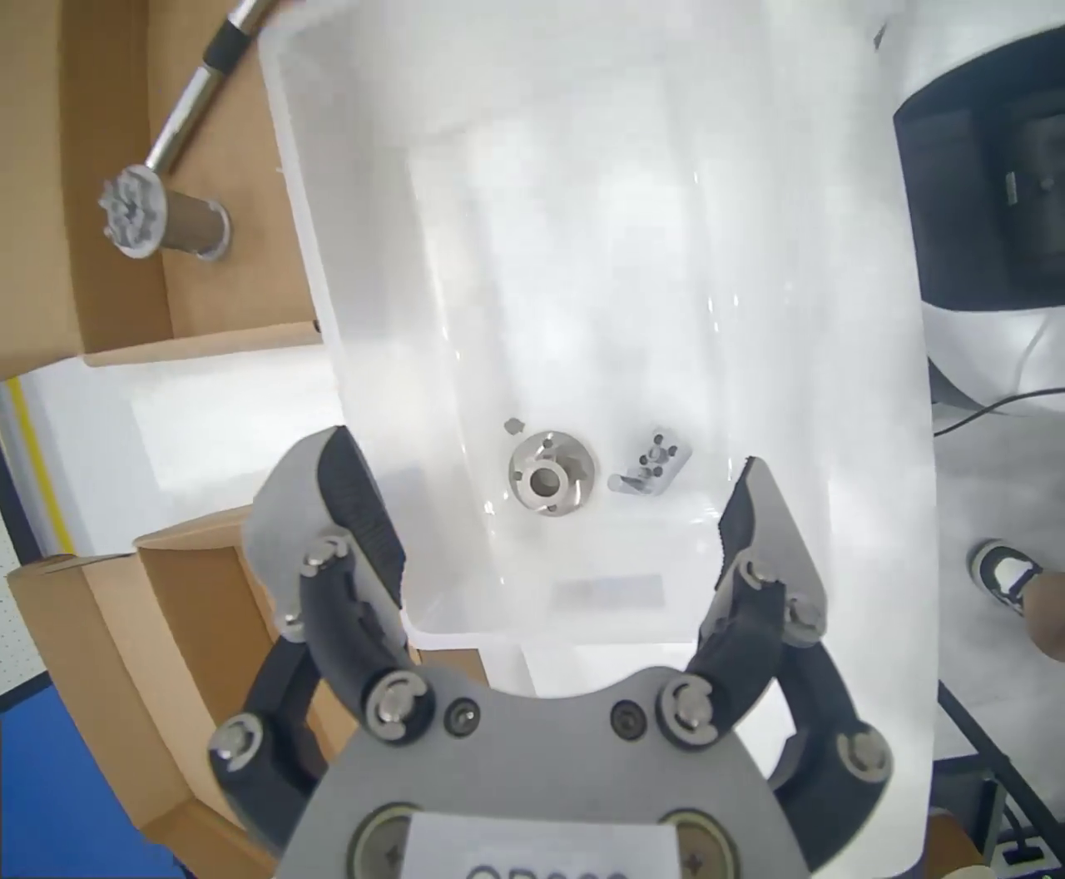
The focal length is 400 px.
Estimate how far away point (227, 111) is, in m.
0.249
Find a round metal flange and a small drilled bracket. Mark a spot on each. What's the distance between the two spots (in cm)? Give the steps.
Round metal flange: pixel (549, 484), depth ≈ 25.1 cm
Small drilled bracket: pixel (651, 471), depth ≈ 24.3 cm
Difference across the image ≈ 6.2 cm
Depth difference = 25.1 - 24.3 = 0.8 cm
Distance = √(difference across the image² + depth difference²) = √(6.2² + 0.8²) = 6.3 cm
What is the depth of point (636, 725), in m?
0.059
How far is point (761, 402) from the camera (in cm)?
22.1
